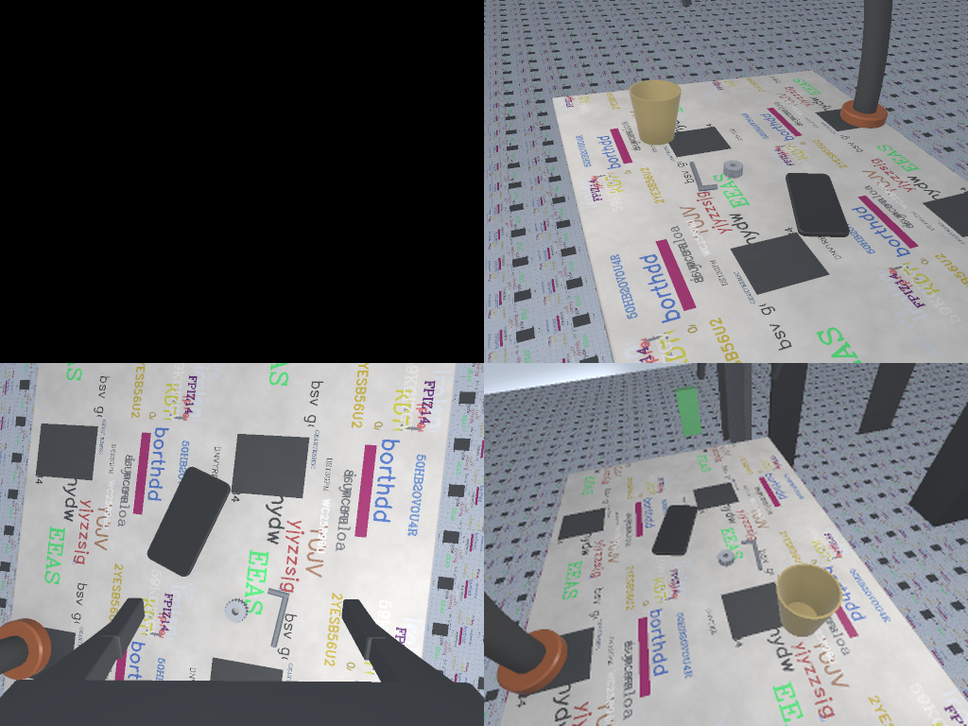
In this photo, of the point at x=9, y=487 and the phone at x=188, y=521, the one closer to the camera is the phone at x=188, y=521.
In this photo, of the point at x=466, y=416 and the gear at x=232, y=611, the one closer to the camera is the gear at x=232, y=611.
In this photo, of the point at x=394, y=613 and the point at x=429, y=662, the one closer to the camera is the point at x=394, y=613.
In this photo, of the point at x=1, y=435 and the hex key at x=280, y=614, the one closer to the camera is the hex key at x=280, y=614.
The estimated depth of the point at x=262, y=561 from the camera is 445 mm.
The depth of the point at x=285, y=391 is 442 mm.
